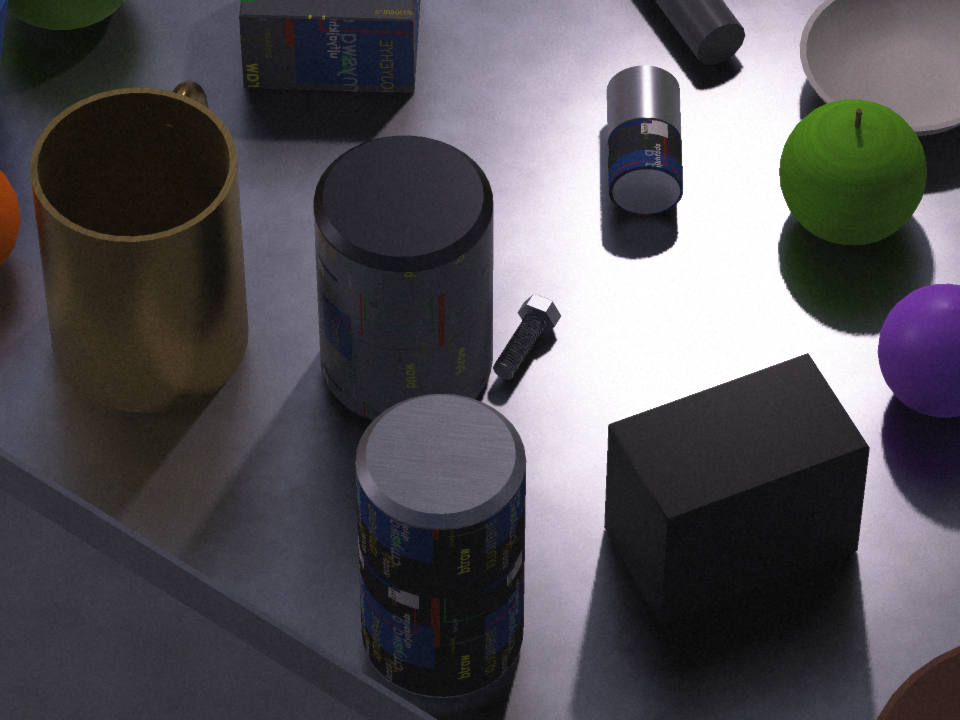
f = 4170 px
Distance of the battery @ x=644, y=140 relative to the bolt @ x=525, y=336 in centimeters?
11 centimetres
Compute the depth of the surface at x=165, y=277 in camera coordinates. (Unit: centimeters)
171 centimetres
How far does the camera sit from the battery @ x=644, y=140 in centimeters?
183 centimetres
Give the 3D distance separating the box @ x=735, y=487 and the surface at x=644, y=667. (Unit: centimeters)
9 centimetres
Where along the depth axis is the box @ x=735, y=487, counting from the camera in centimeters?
166 centimetres
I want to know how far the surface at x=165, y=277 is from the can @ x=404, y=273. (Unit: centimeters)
10 centimetres
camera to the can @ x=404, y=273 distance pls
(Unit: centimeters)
169 centimetres
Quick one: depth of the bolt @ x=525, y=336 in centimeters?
179 centimetres
